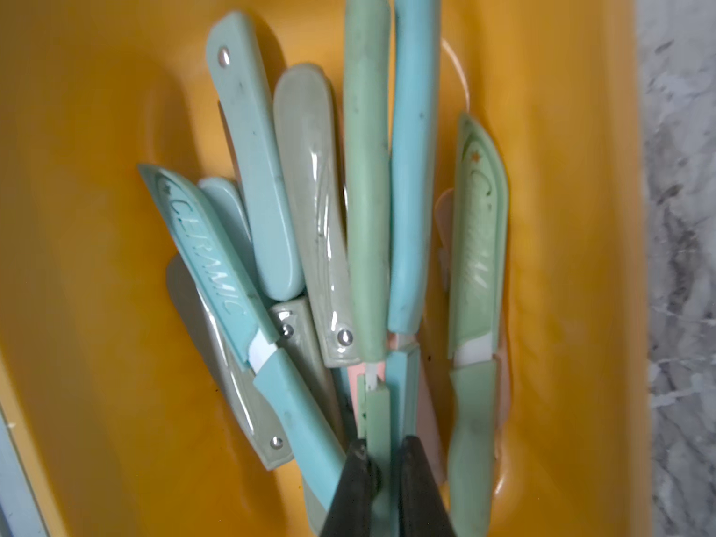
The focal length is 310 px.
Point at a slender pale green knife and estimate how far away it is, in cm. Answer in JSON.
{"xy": [482, 185], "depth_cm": 11.2}
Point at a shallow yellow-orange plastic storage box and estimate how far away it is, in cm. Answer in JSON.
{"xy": [71, 88], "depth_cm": 9.7}
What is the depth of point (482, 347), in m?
0.121
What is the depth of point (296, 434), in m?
0.116
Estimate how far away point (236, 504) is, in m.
0.144
